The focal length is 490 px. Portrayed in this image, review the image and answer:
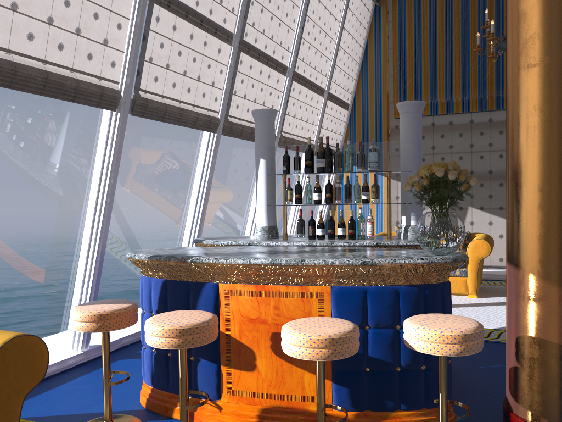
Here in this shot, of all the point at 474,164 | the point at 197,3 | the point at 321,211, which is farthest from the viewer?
the point at 474,164

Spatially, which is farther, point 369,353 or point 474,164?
point 474,164

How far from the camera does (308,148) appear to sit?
409cm

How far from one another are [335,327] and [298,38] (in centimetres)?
519

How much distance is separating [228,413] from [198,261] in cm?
96

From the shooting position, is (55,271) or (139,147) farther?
(139,147)

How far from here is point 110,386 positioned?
3007 mm

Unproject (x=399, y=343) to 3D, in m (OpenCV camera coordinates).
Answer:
(0.63, 0.74, 2.84)

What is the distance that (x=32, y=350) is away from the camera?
216 cm

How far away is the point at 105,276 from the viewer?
24684 mm

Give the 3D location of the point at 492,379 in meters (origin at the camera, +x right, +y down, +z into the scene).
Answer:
(1.55, 1.26, 3.76)

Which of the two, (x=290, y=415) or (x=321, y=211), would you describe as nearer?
(x=290, y=415)

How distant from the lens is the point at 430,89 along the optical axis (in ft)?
28.6

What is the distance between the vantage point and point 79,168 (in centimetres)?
2344

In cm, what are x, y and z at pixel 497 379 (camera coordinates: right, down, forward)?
(159, 126, 376)

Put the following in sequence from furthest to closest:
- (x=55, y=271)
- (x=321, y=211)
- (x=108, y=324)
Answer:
(x=55, y=271), (x=321, y=211), (x=108, y=324)

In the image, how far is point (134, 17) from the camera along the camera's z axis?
12.9 feet

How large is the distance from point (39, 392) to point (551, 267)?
359cm

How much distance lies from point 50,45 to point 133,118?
23.1m

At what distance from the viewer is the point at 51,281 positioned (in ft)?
75.5

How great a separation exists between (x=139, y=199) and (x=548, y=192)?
2460 cm

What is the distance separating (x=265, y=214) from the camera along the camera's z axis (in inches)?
167

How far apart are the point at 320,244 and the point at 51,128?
22.5 metres
